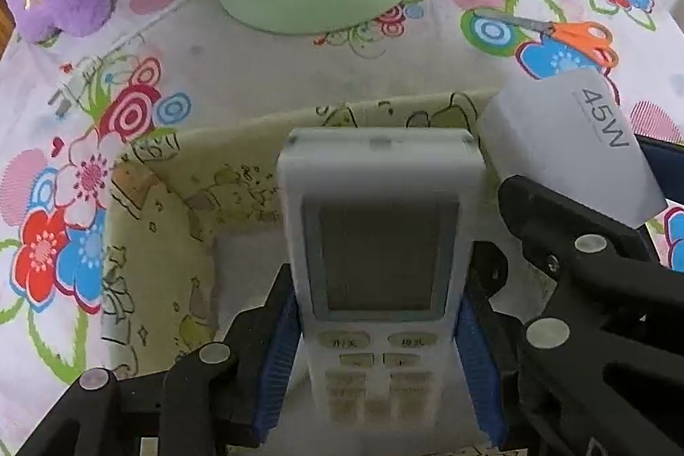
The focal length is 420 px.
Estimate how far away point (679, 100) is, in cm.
28.3
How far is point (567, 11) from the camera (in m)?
0.322
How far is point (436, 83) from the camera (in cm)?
27.8
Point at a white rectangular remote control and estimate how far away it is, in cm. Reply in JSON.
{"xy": [378, 206], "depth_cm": 9.2}
